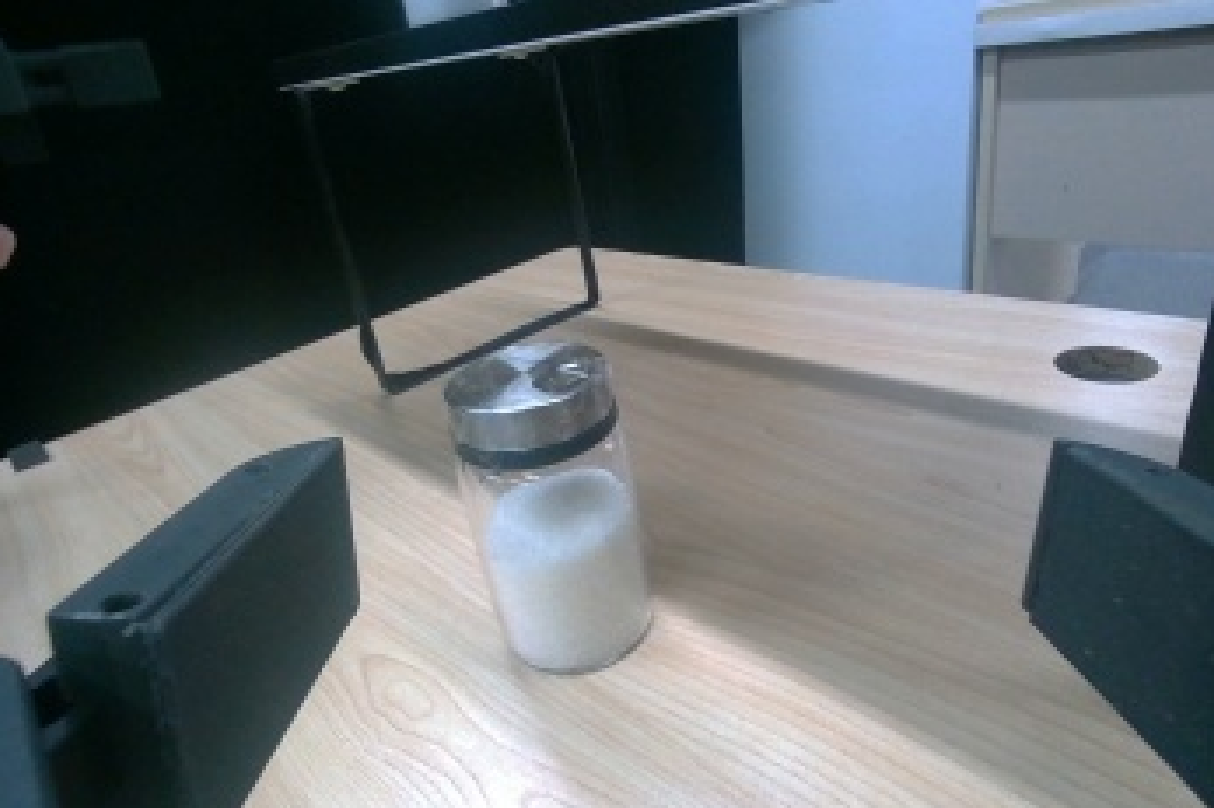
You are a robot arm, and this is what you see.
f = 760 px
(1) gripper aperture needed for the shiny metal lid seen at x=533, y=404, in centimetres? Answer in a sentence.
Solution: To fit around the shiny metal lid seen at x=533, y=404, the fingers should spread 6.1 cm.
